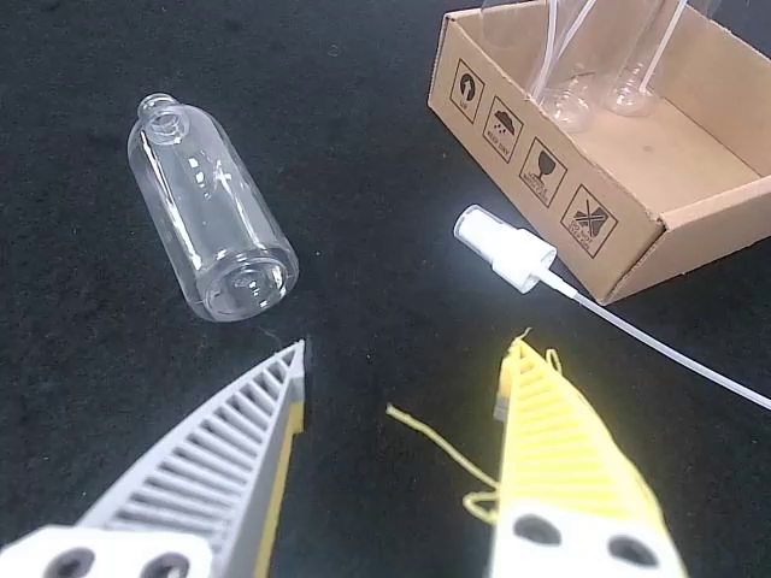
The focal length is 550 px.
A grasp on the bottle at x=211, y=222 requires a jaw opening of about 4 centimetres.
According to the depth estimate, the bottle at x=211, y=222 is 20 centimetres from the camera.
